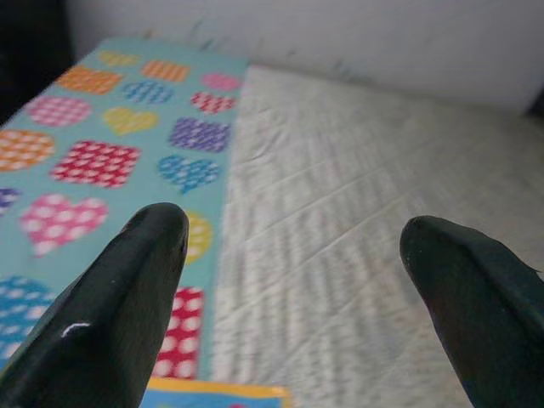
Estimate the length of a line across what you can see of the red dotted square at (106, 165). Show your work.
Real size ≈ 13.5 cm
Edge pixels: (62, 159), (132, 169)
Apparent size = √((132 - 62)² + (169 - 159)²) = 71 px
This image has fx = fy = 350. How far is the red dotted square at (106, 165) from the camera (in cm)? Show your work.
Distance = focal length × real size / apparent size = 350 × 13.5 / 71 = 66.5 cm
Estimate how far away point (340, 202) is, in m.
0.739
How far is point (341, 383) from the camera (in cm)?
44.3
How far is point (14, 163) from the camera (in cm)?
64.0
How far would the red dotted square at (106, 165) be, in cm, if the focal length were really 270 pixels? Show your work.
Distance = focal length × real size / apparent size = 270 × 13.5 / 71 = 51.3 cm
